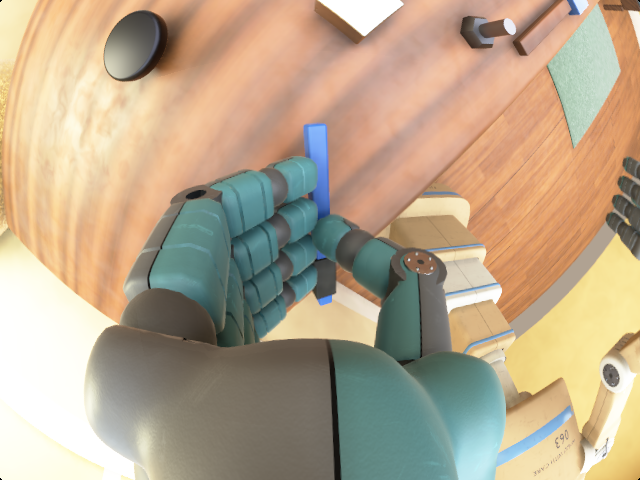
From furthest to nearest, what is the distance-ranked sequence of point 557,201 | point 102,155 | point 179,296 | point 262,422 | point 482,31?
point 557,201 → point 102,155 → point 482,31 → point 179,296 → point 262,422

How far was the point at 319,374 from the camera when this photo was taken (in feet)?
0.092

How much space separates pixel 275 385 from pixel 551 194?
207.7cm

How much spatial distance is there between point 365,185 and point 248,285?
0.136m

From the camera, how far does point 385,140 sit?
0.187m

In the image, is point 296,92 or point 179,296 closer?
point 179,296

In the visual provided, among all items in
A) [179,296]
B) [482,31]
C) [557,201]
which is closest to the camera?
[179,296]

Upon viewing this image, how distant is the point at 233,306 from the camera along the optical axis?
8.5 centimetres

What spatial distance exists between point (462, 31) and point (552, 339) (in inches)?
147.81

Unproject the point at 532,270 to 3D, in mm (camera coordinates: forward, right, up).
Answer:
(1578, 1943, -279)

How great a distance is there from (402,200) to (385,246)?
107 mm

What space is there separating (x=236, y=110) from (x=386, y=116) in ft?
0.400

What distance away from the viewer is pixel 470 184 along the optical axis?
3.659 ft

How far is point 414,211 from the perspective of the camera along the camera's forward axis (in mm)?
969

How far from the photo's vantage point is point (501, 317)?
57.6 cm

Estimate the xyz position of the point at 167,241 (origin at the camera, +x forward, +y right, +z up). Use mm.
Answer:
(61, -45, 0)

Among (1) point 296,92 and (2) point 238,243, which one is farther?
(1) point 296,92

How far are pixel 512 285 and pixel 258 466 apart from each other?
7.926 ft

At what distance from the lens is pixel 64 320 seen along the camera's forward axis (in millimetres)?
308

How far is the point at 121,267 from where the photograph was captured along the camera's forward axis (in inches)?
9.60

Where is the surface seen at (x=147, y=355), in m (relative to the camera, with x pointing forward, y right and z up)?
(0.030, -0.030, -0.020)

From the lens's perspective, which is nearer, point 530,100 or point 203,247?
point 203,247

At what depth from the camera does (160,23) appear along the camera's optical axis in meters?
0.092
